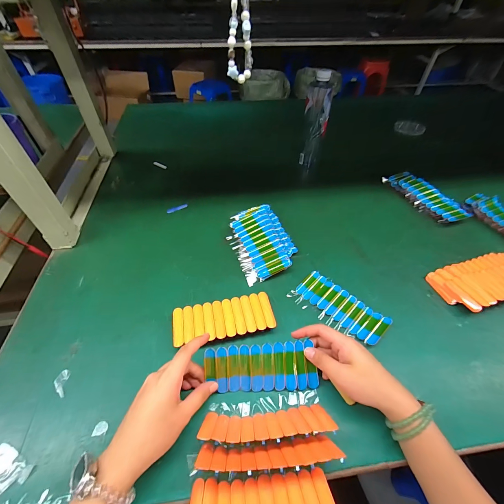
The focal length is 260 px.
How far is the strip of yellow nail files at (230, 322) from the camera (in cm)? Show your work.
Edges: (172, 329), (273, 310)
Real size ≈ 16.2 cm
Apparent size = √((273 - 172)² + (329 - 310)²) = 103 px
Distance from the camera = focal length × real size / apparent size = 260 × 16.2 / 103 = 40.9 cm
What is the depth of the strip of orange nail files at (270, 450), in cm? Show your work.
Edges: (194, 464), (343, 452)
Real size ≈ 16.5 cm
Apparent size = √((343 - 194)² + (464 - 452)²) = 149 px
Distance from the camera = focal length × real size / apparent size = 260 × 16.5 / 149 = 28.8 cm
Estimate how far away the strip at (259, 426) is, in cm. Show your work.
Edges: (197, 433), (336, 423)
Real size ≈ 16.5 cm
Apparent size = √((336 - 197)² + (433 - 423)²) = 139 px
Distance from the camera = focal length × real size / apparent size = 260 × 16.5 / 139 = 30.9 cm
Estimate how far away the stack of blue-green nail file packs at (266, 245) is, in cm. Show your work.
Edges: (243, 210), (275, 275)
Real size ≈ 14.5 cm
Apparent size = √((275 - 243)² + (275 - 210)²) = 72 px
Distance from the camera = focal length × real size / apparent size = 260 × 14.5 / 72 = 52.4 cm
